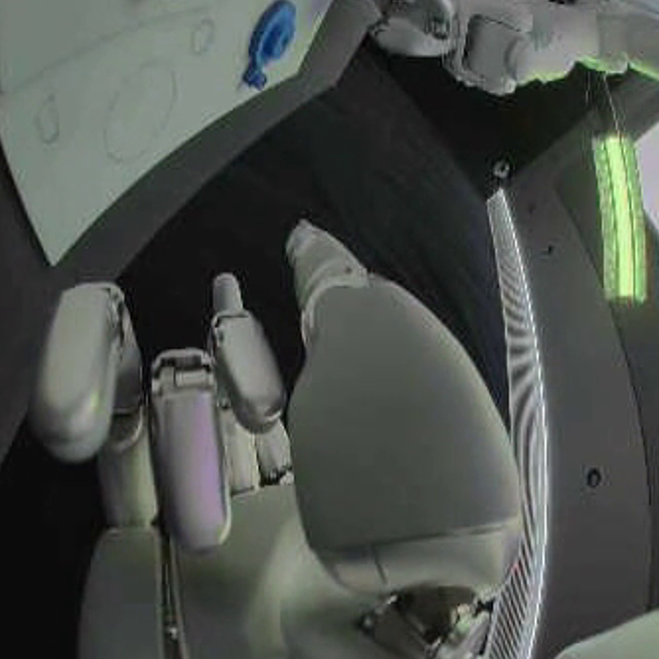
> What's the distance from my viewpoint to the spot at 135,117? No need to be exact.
125mm.
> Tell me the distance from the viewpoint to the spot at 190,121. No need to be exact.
191mm.
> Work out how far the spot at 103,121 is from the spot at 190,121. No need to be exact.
104mm.
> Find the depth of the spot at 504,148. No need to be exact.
2258mm.
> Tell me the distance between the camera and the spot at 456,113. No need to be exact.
2217mm.
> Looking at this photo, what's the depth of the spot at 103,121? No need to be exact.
101mm.
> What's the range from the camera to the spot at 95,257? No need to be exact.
177mm.
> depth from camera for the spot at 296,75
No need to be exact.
366mm.
